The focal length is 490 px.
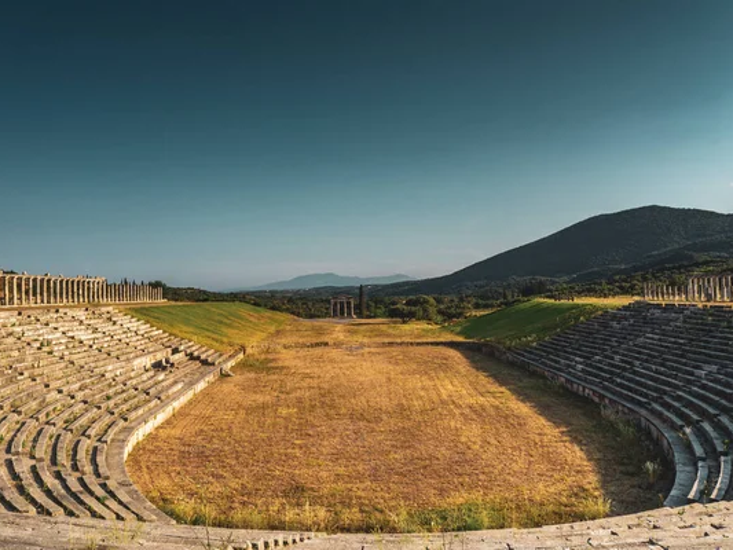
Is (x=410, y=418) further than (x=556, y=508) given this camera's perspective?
Yes

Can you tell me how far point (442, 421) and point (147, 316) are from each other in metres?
25.4

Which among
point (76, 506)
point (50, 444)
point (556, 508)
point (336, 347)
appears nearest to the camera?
point (76, 506)

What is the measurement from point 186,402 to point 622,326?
24804mm

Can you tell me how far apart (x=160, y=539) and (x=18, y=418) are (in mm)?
9557

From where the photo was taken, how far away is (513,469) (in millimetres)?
13537

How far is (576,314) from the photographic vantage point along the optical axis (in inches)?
1463

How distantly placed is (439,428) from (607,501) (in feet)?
21.4

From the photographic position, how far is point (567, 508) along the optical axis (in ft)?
36.8

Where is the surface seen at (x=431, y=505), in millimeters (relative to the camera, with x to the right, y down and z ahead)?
(1505, 5390, 11380)

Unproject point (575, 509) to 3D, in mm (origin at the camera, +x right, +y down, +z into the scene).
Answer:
(4722, 5312, 11099)

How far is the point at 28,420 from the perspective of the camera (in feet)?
46.2

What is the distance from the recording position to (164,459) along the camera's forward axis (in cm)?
1438

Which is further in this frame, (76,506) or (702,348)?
(702,348)

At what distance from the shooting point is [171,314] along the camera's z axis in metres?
39.6

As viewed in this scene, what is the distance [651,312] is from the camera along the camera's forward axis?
2925 cm

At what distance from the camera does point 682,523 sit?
27.4 feet

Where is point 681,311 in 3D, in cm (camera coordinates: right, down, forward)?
(1715, 201, 2690)

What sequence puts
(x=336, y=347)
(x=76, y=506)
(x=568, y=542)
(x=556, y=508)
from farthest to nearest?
(x=336, y=347) → (x=556, y=508) → (x=76, y=506) → (x=568, y=542)

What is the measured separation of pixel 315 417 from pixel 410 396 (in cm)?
524

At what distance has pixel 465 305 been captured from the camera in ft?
263

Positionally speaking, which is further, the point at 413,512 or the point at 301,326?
the point at 301,326

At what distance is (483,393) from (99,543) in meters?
18.7
